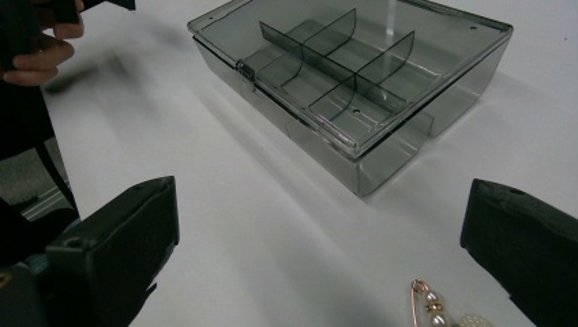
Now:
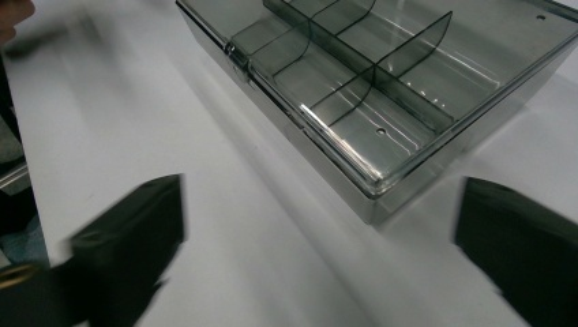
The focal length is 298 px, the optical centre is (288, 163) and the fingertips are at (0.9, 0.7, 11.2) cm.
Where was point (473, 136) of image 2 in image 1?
[435, 121]
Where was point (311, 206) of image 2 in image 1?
[310, 188]
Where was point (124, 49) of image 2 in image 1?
[147, 79]
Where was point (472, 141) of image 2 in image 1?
[435, 126]
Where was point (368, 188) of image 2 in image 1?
[349, 151]
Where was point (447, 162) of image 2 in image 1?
[418, 145]
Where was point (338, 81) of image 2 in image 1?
[328, 90]
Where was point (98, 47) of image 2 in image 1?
[125, 78]
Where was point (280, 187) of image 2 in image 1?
[283, 176]
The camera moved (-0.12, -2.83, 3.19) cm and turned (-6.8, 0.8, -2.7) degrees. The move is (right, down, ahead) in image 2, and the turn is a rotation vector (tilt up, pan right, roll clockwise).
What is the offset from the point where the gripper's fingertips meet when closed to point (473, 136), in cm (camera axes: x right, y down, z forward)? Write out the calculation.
In image 1: (435, 121)
Lens distortion: small
Without the rotation = (435, 121) rotated by (6.8, -0.8, 2.7) degrees = (436, 92)
Shift in y = 92 - 136 = -44 px
Pixels from centre = 92 - 163 = -71 px
Depth = (focal length × move down - pixels from centre × move ahead) / shift = (298 × (-2.83) - (-71) × 3.19) / (-44) = (-843.34 - (-226.49)) / (-44) = -616.85 / (-44) = 14.0 cm
Right of the camera = (x - centre x) × depth / focal length = (473 - 288) × 14.0 / 298 = 8.7 cm
Down from the camera = (y - centre y) × depth / focal length = (136 - 163) × 14.0 / 298 = -1.3 cm
Offset = (right, down, depth) - fingertips = (8.7, -1.3, 14.0) - (0.9, 0.7, 11.2) = (7.8, -2.0, 2.8) cm
Between the fingers? no
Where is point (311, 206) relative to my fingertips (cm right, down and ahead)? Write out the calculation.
In image 1: (310, 188)
Lens distortion: small
Without the rotation = (310, 188) rotated by (6.8, -0.8, 2.7) degrees = (305, 153)
Shift in y = 153 - 206 = -53 px
Pixels from centre = 153 - 163 = -10 px
Depth = (focal length × move down - pixels from centre × move ahead) / shift = (298 × (-2.83) - (-10) × 3.19) / (-53) = (-843.34 - (-31.9)) / (-53) = -811.44 / (-53) = 15.3 cm
Right of the camera = (x - centre x) × depth / focal length = (311 - 288) × 15.3 / 298 = 1.2 cm
Down from the camera = (y - centre y) × depth / focal length = (206 - 163) × 15.3 / 298 = 2.2 cm
Offset = (right, down, depth) - fingertips = (1.2, 2.2, 15.3) - (0.9, 0.7, 11.2) = (0.3, 1.5, 4.1) cm
Between the fingers? no
